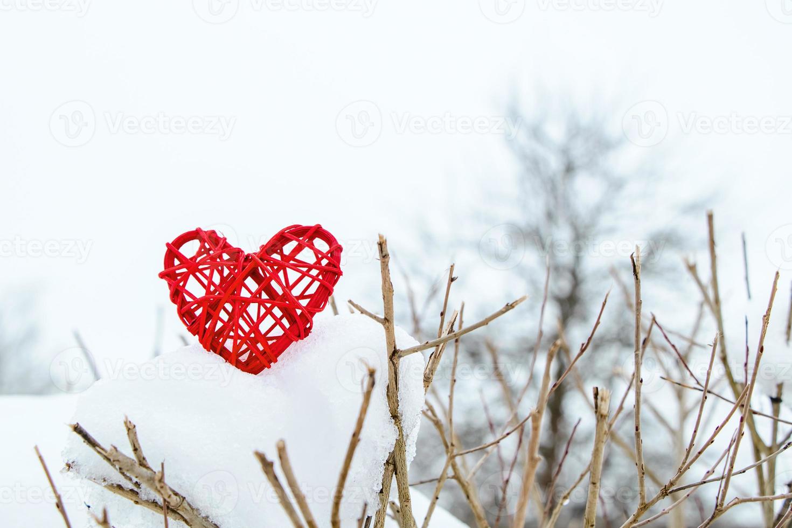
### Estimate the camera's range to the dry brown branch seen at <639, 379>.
38.9 cm.

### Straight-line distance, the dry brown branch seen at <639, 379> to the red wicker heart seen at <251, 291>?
22.4 cm.

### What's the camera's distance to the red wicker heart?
44.4 cm.

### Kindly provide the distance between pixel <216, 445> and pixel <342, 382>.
7.6 cm.

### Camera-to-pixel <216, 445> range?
39.7 cm.

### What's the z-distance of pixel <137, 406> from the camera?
40.3 cm.

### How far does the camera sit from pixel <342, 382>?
42.1 cm.

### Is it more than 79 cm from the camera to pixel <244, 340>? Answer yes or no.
No.

